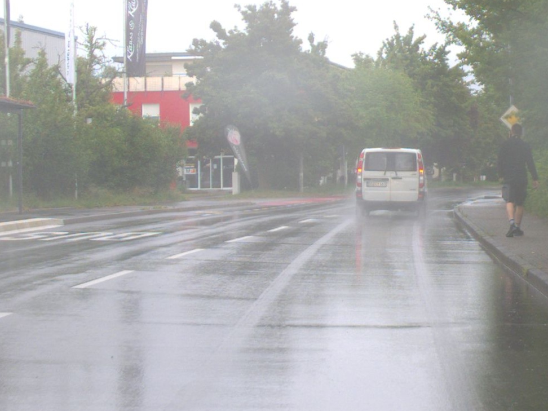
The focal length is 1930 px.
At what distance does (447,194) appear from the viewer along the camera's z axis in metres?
49.5

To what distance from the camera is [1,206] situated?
137 ft

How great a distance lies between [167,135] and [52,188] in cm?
1367

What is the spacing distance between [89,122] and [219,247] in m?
28.2

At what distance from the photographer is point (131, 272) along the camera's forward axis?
72.0 feet

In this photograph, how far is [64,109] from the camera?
2081 inches

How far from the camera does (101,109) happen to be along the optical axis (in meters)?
54.0

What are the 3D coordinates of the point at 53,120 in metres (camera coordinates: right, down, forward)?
(-5.91, -2.26, 52.04)

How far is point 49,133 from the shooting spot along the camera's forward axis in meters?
50.0

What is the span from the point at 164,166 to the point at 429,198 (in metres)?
15.3

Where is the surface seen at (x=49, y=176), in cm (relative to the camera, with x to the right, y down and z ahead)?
(-596, -76, 5170)

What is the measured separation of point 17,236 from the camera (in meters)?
32.9

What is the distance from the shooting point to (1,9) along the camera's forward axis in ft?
196

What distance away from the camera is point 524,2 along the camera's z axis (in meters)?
42.6

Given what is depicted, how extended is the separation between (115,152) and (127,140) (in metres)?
0.84

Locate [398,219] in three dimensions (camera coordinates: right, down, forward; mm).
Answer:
(3225, 364, 49854)
